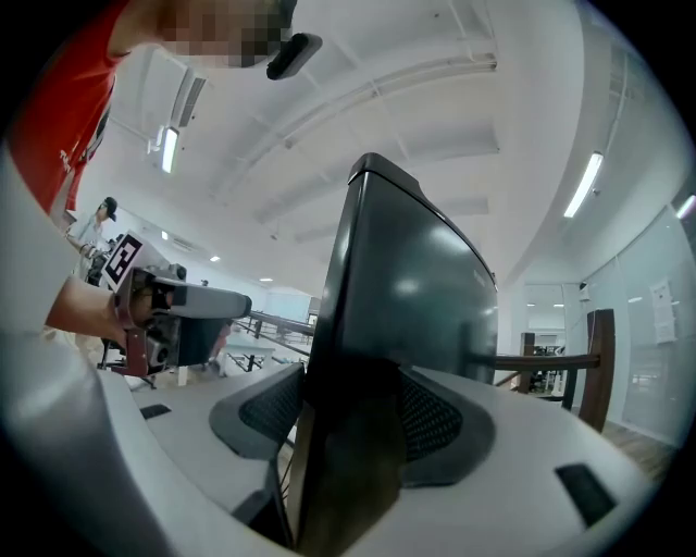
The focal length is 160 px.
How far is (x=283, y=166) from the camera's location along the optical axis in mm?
2671

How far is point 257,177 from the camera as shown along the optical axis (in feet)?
9.527

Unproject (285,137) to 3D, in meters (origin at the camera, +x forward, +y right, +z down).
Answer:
(1.903, -0.941, -2.132)

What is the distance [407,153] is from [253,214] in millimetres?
4227

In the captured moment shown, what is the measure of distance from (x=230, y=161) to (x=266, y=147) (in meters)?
1.021

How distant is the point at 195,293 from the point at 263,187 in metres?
4.153

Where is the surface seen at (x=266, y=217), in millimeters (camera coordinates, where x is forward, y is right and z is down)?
(4269, -2345, -1827)

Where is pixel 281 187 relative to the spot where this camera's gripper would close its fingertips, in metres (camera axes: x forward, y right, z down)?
(3.122, -1.497, -2.125)

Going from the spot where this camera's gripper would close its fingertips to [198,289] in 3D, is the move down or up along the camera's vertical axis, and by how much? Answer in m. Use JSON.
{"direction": "up", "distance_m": 0.044}

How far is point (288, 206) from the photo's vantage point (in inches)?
148.00

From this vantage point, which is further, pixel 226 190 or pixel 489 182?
pixel 226 190

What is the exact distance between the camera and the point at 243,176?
107.41 inches

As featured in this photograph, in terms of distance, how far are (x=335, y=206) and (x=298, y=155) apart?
1.554 meters

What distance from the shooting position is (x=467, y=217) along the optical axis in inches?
124.71

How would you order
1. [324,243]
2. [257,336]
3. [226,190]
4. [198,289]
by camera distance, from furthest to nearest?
[324,243]
[226,190]
[257,336]
[198,289]

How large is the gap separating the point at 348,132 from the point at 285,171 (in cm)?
148.1

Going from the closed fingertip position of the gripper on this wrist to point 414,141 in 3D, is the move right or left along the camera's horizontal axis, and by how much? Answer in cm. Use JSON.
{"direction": "right", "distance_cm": 100.9}

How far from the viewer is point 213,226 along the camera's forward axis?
154.98 inches

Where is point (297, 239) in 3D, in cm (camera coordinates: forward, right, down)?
(558.2, -181.2, -144.0)

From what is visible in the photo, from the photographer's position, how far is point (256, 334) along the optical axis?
1.908m

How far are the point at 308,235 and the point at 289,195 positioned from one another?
6.150 ft

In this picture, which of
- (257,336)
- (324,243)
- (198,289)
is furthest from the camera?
(324,243)

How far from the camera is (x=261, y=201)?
3.672m

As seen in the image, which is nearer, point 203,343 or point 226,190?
point 203,343

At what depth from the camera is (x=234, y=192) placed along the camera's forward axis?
10.498 ft

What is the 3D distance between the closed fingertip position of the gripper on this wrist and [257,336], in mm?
2212
